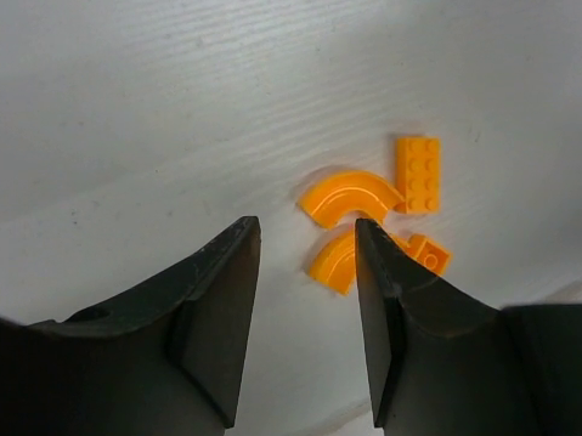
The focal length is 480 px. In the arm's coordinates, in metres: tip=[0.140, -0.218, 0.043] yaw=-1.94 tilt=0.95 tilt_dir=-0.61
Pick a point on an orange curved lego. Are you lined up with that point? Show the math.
Orange curved lego: pixel (357, 191)
Going straight down, the gripper lands at: (285, 220)
Error right in the picture: about 0.029 m
Error up in the picture: about 0.011 m
Picture right, in the arm's axes = (cos(yaw), sin(yaw)) = (cos(-1.94), sin(-1.94)) = (-0.361, -0.933)
Picture up, in the arm's axes = (-sin(yaw), cos(yaw)) = (0.933, -0.361)
Move = error right * picture right + error up * picture up = 0.029 * (-0.361, -0.933) + 0.011 * (0.933, -0.361) = (0.000, -0.031) m
Goal = tip + move = (0.140, -0.218) + (0.000, -0.031) = (0.140, -0.249) m
Distance to move = sqrt(0.000^2 + (-0.031)^2) = 0.031 m
Lined up (within 0.02 m)? 0.031 >= 0.02, so no
